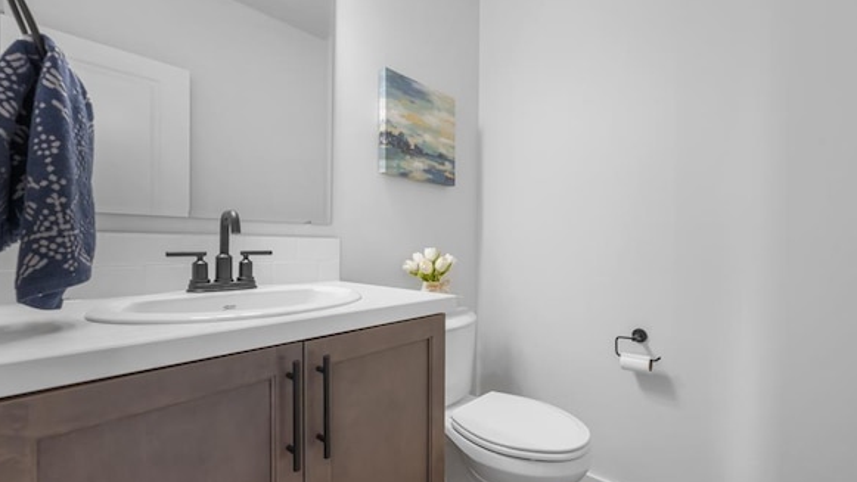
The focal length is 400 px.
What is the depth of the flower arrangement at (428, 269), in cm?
152.9
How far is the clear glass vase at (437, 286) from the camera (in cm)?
152.7
